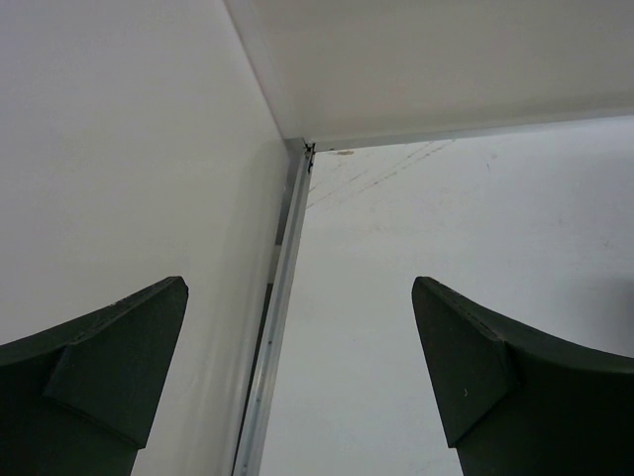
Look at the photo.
The z-distance from the camera to the point at [517, 26] is 520 mm.
Looking at the table located at [475, 249] and the side wall located at [120, 149], the camera sits closer to the side wall.
The camera is separated from the point at [357, 376] by 499 mm.
Weighing the point at [221, 138] against the point at [468, 447] for camera distance, the nearer is the point at [468, 447].
